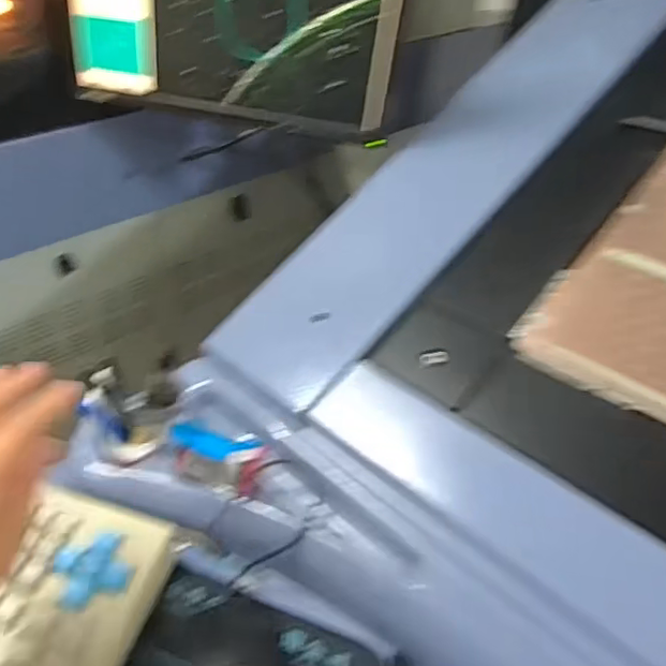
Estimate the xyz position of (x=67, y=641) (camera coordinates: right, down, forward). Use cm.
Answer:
(-17.6, 19.9, 40.1)

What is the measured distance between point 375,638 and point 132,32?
24.18 inches

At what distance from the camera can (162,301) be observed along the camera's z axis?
3.622 feet

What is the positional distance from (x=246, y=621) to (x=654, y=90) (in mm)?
600

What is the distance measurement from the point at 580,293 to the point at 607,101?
236mm

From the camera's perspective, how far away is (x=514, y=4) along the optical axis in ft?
3.656

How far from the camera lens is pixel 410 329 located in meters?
0.539

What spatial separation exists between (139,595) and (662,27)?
2.372ft

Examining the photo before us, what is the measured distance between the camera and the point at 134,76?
2.177 ft

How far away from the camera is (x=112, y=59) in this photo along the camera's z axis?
0.658 m

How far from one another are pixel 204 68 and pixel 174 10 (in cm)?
6.6

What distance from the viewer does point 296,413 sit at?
51.0 cm

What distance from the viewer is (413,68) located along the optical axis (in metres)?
1.270

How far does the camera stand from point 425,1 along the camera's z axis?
1.200 m

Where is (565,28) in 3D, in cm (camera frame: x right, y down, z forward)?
(25.1, -34.6, 73.5)

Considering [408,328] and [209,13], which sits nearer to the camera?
[408,328]

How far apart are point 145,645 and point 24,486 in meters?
0.173

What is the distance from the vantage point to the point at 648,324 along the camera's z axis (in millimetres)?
499

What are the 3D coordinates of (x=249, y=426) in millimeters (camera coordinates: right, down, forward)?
(-74, 74, 513)
